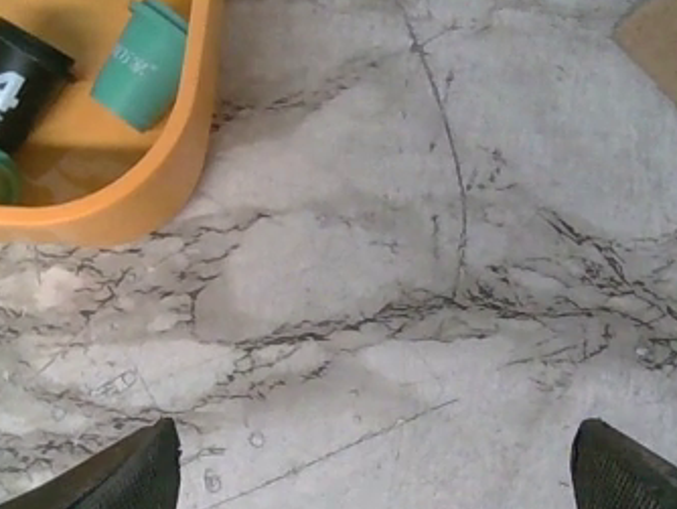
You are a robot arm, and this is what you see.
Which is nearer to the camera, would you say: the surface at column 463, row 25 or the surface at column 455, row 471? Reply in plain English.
The nearer one is the surface at column 455, row 471.
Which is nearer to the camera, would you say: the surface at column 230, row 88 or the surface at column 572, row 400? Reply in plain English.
The nearer one is the surface at column 572, row 400.
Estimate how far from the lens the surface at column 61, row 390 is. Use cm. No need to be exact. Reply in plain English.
Roughly 30cm from the viewpoint.
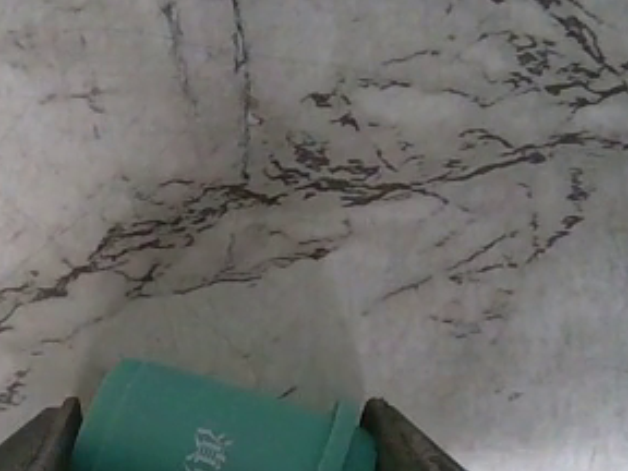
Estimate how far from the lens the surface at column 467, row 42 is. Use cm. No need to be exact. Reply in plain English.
Roughly 15cm from the viewpoint.
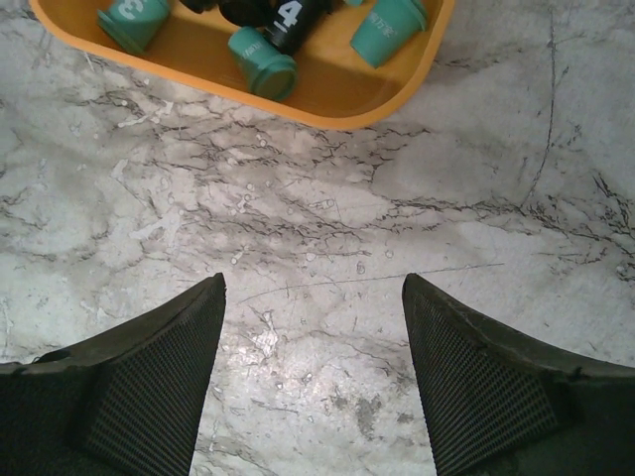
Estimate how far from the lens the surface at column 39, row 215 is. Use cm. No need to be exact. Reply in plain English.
Roughly 31cm from the viewpoint.
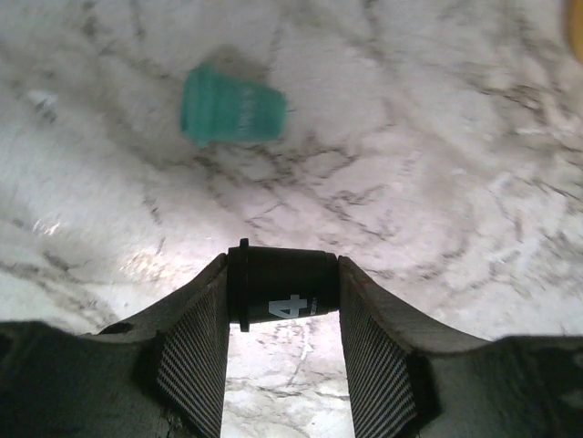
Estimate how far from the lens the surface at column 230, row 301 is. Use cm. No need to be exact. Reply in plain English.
Roughly 13cm from the viewpoint.
